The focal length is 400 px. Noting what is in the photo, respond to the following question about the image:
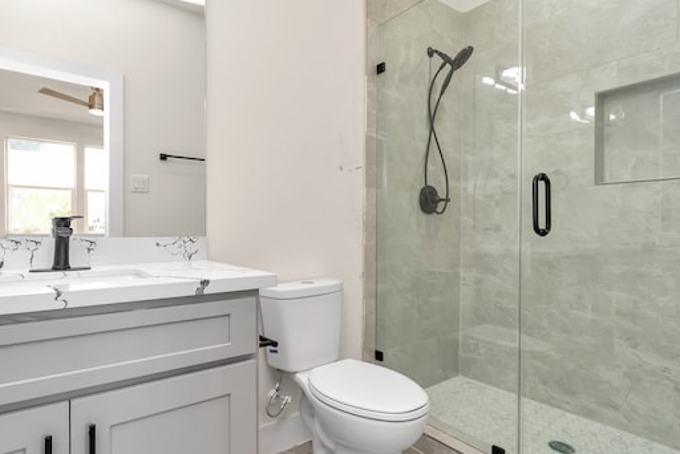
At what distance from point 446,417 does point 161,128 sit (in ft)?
5.73

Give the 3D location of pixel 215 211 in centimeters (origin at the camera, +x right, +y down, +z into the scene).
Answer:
(-49, -6, 153)

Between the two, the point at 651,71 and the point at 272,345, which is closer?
the point at 272,345

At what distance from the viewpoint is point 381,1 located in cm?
211

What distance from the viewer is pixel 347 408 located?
1195mm

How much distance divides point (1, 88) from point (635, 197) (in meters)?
2.46

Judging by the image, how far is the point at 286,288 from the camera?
5.08 feet

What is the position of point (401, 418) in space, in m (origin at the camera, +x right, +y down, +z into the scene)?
(0.18, 0.56, 1.15)

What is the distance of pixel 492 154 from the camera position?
7.22 feet

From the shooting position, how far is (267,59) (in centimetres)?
170

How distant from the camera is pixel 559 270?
206 cm

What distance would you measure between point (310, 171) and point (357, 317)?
0.77 meters

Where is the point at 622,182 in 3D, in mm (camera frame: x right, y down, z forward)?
(1283, -199, 1929)

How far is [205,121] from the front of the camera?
59.5 inches

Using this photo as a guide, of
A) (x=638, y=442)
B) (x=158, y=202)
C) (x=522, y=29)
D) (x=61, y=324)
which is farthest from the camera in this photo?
(x=522, y=29)

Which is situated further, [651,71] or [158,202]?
[651,71]

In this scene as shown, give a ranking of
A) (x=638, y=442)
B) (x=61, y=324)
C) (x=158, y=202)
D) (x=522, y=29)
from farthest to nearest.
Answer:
(x=522, y=29) > (x=638, y=442) > (x=158, y=202) > (x=61, y=324)

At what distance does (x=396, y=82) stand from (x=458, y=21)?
19.6 inches

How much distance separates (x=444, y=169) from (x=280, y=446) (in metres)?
1.64

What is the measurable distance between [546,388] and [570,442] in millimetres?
354

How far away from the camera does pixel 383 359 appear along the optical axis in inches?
80.5

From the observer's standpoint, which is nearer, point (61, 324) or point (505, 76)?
point (61, 324)

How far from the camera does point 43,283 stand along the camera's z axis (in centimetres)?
97
